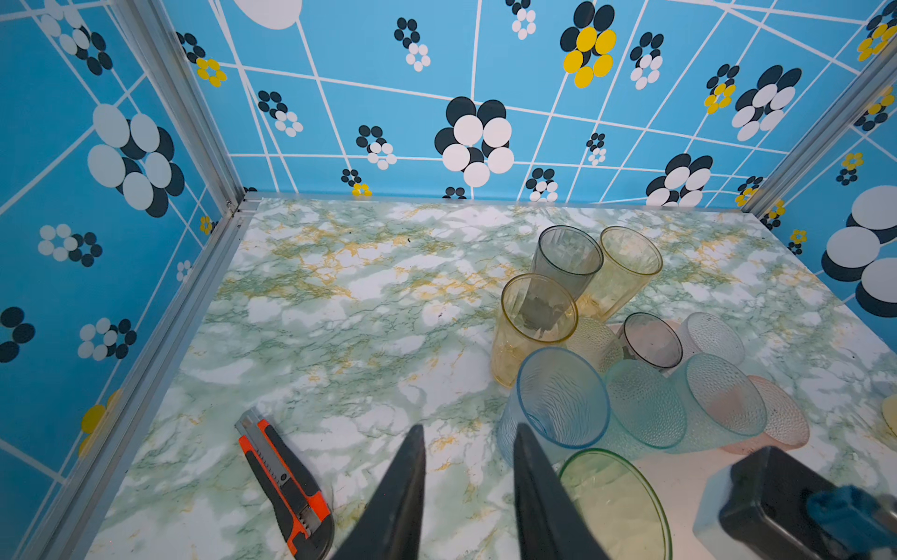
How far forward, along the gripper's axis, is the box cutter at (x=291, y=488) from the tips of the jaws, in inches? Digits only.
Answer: 4.8
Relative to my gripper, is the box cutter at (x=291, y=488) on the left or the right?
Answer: left
